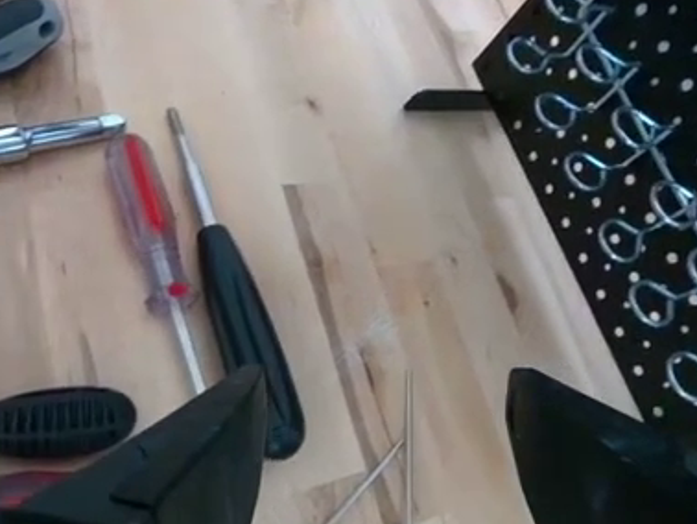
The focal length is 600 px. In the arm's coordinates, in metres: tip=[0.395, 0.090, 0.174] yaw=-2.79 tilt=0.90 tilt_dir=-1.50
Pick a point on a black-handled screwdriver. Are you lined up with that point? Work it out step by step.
Black-handled screwdriver: pixel (48, 423)
Spot straight below the gripper: (217, 510)
Offset right in the picture ≈ -0.072 m
Offset up in the picture ≈ 0.024 m
Picture right, in the arm's axes = (cos(yaw), sin(yaw)) = (cos(-2.79), sin(-2.79)) = (-0.939, -0.344)
Picture up, in the arm's axes = (-sin(yaw), cos(yaw)) = (0.344, -0.939)
Move = offset right · picture right + offset up · picture up = -0.072 · (-0.939, -0.344) + 0.024 · (0.344, -0.939) = (0.076, 0.002) m
Goal = tip + move = (0.395, 0.090) + (0.076, 0.002) = (0.471, 0.092) m
Distance to move = √(0.076² + 0.002²) = 0.076 m
Lined up (within 0.02 m)? 0.076 ≥ 0.02, so no
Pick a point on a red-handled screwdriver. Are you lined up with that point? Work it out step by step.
Red-handled screwdriver: pixel (135, 179)
Spot straight below the gripper: (217, 510)
Offset right in the picture ≈ -0.058 m
Offset up in the picture ≈ 0.143 m
Picture right, in the arm's axes = (cos(yaw), sin(yaw)) = (cos(-2.79), sin(-2.79)) = (-0.939, -0.344)
Picture up, in the arm's axes = (-sin(yaw), cos(yaw)) = (0.344, -0.939)
Move = offset right · picture right + offset up · picture up = -0.058 · (-0.939, -0.344) + 0.143 · (0.344, -0.939) = (0.104, -0.114) m
Goal = tip + move = (0.395, 0.090) + (0.104, -0.114) = (0.499, -0.024) m
Distance to move = √(0.104² + (-0.114)²) = 0.154 m
Lined up (within 0.02 m)? 0.154 ≥ 0.02, so no
